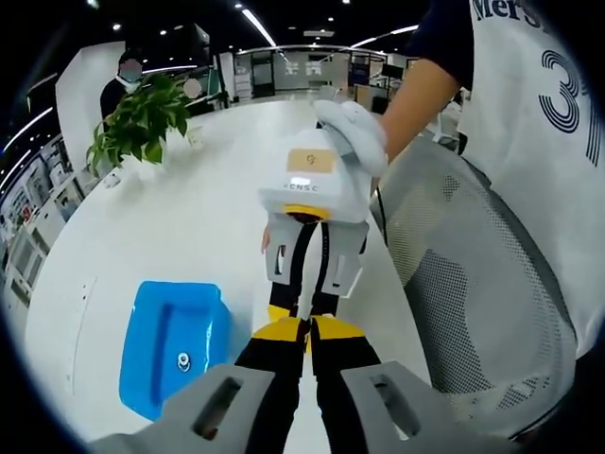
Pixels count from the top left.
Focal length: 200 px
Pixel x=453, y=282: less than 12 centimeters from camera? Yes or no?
no
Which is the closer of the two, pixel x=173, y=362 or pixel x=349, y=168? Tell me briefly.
Closer: pixel x=349, y=168
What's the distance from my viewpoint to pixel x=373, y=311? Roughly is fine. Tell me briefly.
It's about 22 centimeters away.
